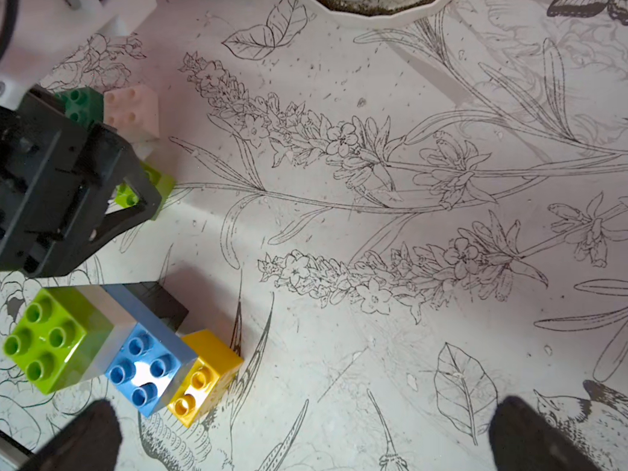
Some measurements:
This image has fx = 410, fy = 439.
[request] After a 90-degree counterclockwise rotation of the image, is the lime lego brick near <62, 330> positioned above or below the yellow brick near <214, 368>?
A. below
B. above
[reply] A
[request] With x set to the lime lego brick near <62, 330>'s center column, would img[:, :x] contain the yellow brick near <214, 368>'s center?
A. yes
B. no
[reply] B
